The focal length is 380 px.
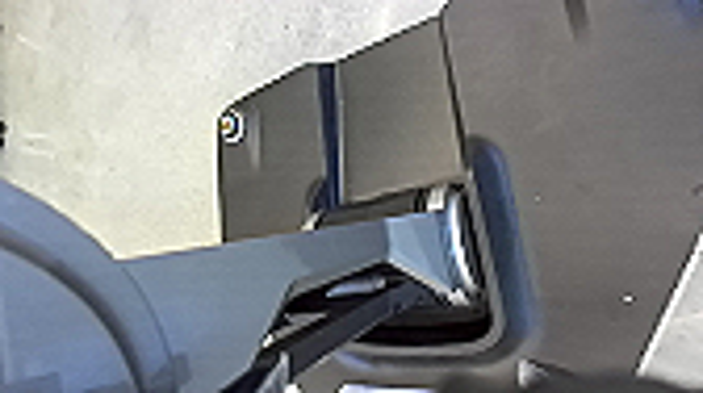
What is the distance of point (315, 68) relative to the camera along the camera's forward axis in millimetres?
563

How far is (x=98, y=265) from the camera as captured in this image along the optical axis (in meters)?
0.124

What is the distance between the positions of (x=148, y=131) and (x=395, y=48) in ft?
3.162

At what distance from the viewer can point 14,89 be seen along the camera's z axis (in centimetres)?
168.2

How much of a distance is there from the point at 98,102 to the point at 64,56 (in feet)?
1.029

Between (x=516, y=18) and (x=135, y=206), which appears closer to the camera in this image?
(x=516, y=18)

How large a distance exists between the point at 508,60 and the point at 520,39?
0.081 ft

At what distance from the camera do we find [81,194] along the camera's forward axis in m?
1.428

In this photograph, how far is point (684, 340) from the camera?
0.309 metres

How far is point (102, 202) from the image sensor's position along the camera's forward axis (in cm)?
136.4

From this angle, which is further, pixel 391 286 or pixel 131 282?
pixel 391 286

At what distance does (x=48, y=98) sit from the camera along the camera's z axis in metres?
1.528

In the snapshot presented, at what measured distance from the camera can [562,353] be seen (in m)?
0.347

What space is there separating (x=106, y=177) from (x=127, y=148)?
17.1cm

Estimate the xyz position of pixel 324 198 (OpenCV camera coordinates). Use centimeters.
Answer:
(-3.7, 0.2, 52.9)

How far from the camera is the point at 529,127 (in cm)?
39.1

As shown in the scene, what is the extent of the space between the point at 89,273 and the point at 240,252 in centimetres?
6.5

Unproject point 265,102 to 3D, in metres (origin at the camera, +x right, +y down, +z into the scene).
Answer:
(-0.136, -0.152, 0.605)

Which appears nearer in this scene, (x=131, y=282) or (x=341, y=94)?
(x=131, y=282)

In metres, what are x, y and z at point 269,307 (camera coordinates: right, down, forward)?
(-0.037, 0.051, 0.173)

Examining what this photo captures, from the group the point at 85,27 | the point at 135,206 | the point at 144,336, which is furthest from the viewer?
the point at 85,27

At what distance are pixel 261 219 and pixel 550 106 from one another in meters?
0.414

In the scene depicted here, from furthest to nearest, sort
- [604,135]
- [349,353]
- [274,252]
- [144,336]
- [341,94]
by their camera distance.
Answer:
1. [341,94]
2. [349,353]
3. [604,135]
4. [274,252]
5. [144,336]
